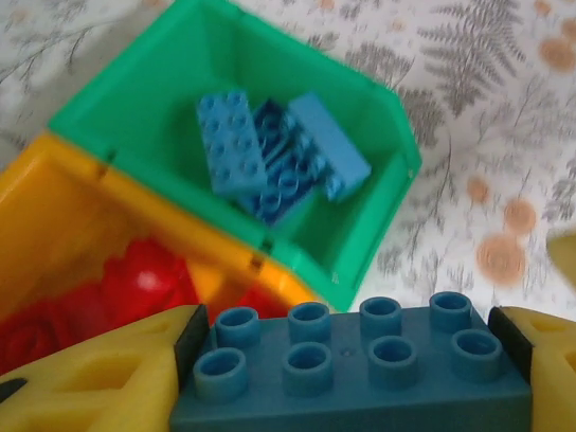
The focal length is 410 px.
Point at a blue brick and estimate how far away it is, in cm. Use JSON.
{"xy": [387, 367], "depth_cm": 6.8}
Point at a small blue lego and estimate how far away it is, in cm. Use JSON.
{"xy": [311, 125], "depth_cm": 24.9}
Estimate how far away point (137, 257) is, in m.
0.217
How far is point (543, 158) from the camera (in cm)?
34.7
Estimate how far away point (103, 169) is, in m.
0.198
